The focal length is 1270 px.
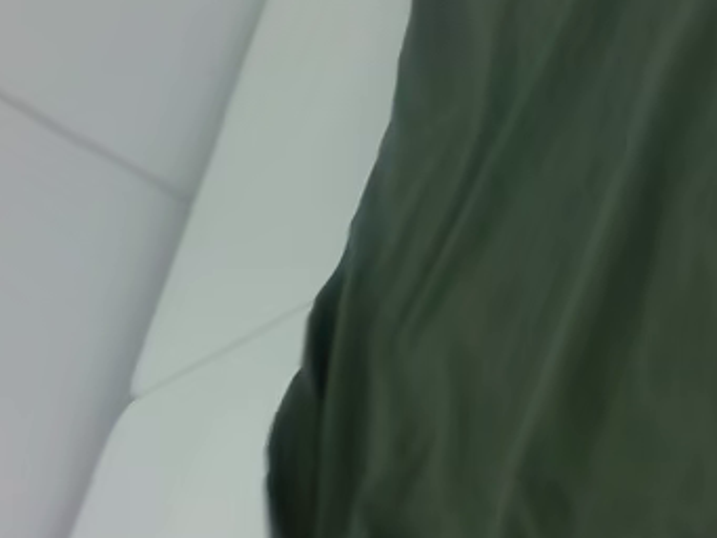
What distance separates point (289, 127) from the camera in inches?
35.70

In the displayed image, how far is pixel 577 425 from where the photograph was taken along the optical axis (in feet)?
1.406

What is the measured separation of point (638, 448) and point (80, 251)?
0.689 meters

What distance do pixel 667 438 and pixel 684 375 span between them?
0.070 feet

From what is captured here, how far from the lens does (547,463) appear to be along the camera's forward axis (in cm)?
43.3

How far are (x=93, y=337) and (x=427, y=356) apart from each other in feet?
1.663

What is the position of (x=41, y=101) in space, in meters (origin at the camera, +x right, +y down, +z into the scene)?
(-0.253, -0.133, 1.025)

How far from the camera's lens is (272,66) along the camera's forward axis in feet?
3.354

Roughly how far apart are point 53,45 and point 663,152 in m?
0.693

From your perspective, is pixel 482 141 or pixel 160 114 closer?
pixel 482 141

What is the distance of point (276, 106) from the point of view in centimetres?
95.6

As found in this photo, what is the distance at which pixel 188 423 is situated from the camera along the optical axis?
0.800 meters

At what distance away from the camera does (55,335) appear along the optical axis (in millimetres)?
981

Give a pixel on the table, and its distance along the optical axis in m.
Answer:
(226, 417), 0.745 m

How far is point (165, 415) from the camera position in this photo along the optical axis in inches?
33.35

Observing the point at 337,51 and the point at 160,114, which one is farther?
the point at 160,114

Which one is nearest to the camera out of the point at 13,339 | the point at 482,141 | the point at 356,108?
the point at 482,141

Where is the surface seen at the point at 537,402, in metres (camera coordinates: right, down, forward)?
(0.064, 0.048, 0.456)
